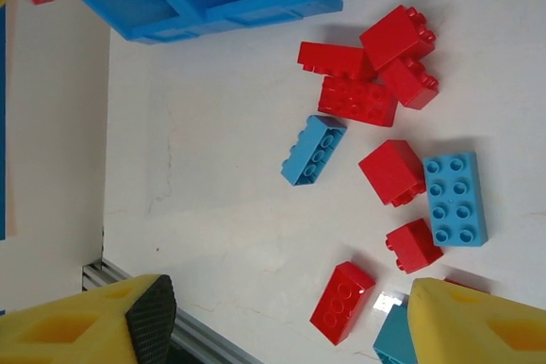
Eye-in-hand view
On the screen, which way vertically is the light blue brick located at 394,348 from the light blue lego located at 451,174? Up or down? down
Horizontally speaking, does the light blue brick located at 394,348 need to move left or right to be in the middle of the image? left
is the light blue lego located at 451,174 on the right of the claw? yep
